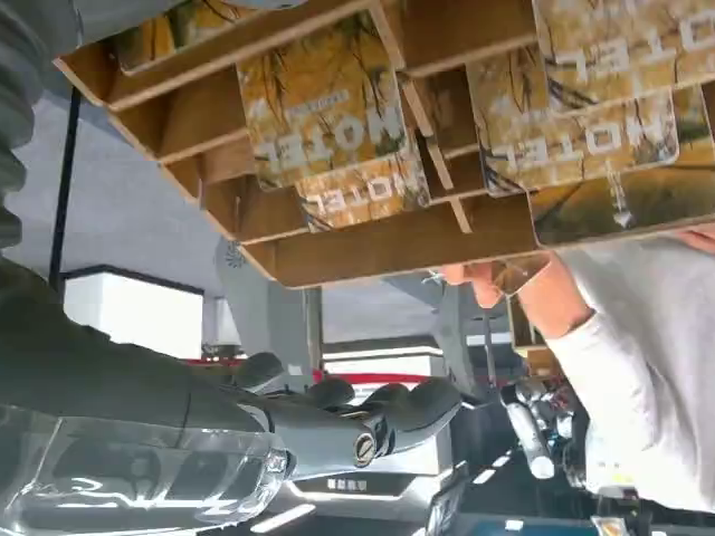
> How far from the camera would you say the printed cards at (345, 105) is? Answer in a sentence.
The distance from the camera to the printed cards at (345, 105) is 14.9 cm.
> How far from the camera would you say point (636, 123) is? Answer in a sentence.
The distance from the camera to point (636, 123) is 14.1 cm.
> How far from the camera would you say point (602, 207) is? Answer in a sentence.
The distance from the camera to point (602, 207) is 16.0 cm.
